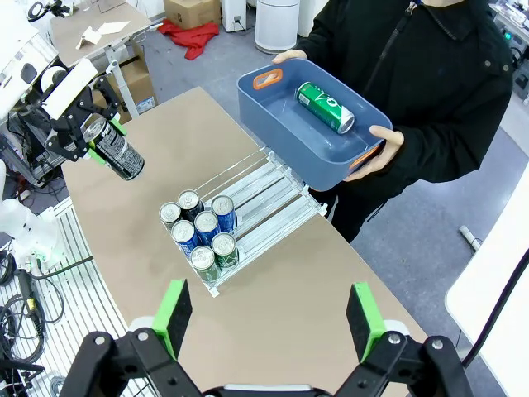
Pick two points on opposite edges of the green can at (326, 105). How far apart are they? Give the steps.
True size ≈ 5.4 cm
Endpoints: (317, 117), (333, 97)
Size in the image = √((333 − 317)² + (117 − 97)²) = 26 px
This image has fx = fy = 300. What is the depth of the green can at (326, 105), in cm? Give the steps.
Distance from the camera = focal length × true size ÷ size in the image = 300 × 5.4 ÷ 26 = 62.3 cm
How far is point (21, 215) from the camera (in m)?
0.69
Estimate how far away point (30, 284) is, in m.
0.78
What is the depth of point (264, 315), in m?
0.68
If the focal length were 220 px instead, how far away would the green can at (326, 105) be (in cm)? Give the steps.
Distance from the camera = focal length × true size ÷ size in the image = 220 × 5.4 ÷ 26 = 45.7 cm
